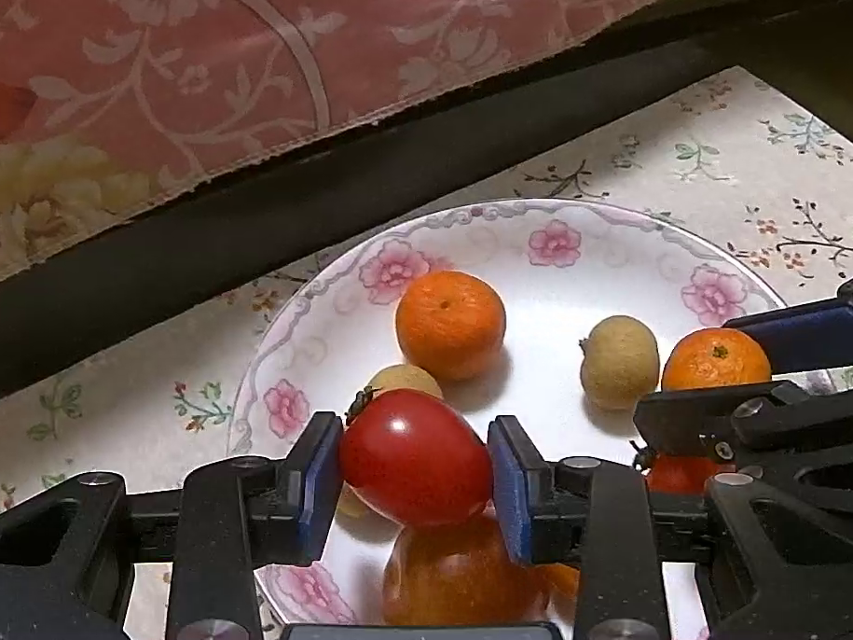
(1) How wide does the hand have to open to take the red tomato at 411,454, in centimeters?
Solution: About 3.2 centimeters
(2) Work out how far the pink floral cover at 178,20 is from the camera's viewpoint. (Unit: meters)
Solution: About 0.218 meters
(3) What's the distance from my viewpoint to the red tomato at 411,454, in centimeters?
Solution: About 13.7 centimeters
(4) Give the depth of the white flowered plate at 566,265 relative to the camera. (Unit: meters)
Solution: About 0.253 meters
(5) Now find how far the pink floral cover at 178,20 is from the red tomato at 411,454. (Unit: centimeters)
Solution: About 16.8 centimeters
